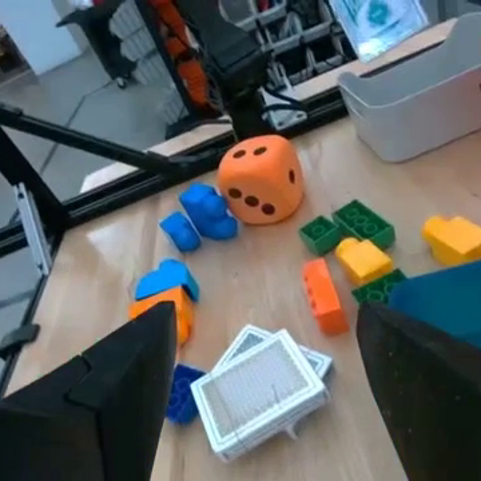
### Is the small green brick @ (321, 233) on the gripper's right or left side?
right

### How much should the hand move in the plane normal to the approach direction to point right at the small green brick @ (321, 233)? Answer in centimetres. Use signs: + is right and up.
8.9, -8.9

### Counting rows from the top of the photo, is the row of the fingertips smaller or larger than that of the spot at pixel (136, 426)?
smaller

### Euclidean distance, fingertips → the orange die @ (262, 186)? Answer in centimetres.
39.1

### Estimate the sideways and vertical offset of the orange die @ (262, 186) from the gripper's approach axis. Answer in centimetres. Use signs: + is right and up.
3.3, -5.6

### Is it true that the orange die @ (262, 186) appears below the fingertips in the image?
no

